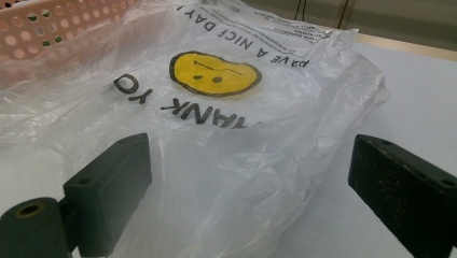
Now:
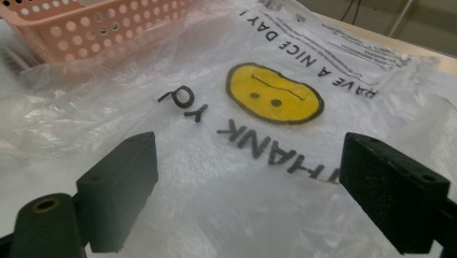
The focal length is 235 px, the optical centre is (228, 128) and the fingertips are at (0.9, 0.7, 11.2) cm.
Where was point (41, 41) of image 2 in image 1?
out of view
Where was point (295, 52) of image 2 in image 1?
[233, 37]
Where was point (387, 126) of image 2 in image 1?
[318, 86]
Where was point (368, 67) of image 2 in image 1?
[299, 43]
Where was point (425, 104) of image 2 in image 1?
[346, 63]
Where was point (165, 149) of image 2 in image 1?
[108, 129]
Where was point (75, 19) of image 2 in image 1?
[7, 19]
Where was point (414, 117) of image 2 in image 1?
[339, 75]
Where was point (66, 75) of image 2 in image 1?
[0, 76]
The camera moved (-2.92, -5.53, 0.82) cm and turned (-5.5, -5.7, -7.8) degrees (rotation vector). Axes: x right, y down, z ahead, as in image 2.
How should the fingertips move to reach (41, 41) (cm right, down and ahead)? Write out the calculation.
Same point in image 1: out of view, so can't triangulate
Depth by eye: about 22.5 cm
Right of the camera: about -18.1 cm
Down from the camera: about -8.5 cm
Offset = (right, down, depth) - fingertips = (-18.1, -8.5, 22.5) - (0.9, 0.7, 11.2) = (-19.0, -9.2, 11.3) cm
Between the fingers? no
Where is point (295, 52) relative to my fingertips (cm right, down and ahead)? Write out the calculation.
Same point in image 1: (233, 37)
Lens distortion: small
Corrected for the turn = (233, 37) rotated by (5.5, 5.7, 7.8) degrees = (272, 12)
Shift in y = 12 - 52 = -40 px
Pixels from centre = 12 - 128 = -116 px
Depth = (focal length * move down - pixels from centre * move ahead) / shift = (235 * (-5.53) - (-116) * 0.82) / (-40) = (-1299.55 - (-95.12)) / (-40) = -1204.43 / (-40) = 30.1 cm
Right of the camera: about 8.7 cm
Down from the camera: about -9.9 cm
Offset = (right, down, depth) - fingertips = (8.7, -9.9, 30.1) - (0.9, 0.7, 11.2) = (7.8, -10.6, 18.9) cm
Between the fingers? no
